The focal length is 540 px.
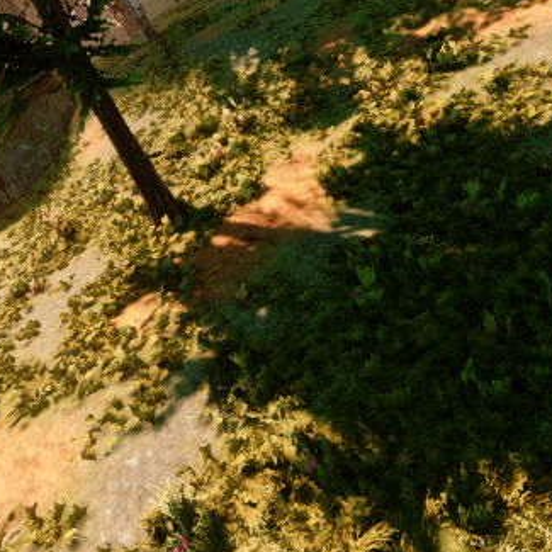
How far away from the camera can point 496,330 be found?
6.11m

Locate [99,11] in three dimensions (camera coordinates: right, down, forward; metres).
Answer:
(-2.37, -3.56, 6.65)

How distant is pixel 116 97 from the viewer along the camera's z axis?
57.2 ft

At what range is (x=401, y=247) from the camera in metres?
7.48

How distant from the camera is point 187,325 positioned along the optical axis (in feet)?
25.9

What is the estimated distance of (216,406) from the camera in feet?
21.4

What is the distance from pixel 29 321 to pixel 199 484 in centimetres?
573

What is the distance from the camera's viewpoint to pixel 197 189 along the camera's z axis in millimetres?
11761

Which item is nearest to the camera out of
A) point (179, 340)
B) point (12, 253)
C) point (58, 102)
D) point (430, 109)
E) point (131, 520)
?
point (131, 520)

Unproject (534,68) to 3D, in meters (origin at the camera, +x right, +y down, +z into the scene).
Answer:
(4.30, -3.57, 9.60)

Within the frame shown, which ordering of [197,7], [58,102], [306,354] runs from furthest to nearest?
[197,7] > [58,102] > [306,354]

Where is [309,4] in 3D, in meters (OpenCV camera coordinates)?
(0.97, -8.07, 15.49)

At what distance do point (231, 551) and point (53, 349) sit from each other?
5.11 m

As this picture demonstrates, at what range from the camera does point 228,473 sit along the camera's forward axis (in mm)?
5729

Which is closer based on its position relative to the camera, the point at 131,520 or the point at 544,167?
the point at 131,520

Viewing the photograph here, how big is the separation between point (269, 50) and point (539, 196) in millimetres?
9841

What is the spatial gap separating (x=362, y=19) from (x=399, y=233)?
8.31 metres

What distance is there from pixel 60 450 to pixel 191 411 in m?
1.74

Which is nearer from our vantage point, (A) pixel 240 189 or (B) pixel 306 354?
(B) pixel 306 354

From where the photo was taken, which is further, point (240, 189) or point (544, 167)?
point (240, 189)

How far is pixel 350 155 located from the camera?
10.5 meters

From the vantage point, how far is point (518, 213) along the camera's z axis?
750 centimetres

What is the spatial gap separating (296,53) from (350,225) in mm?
7255
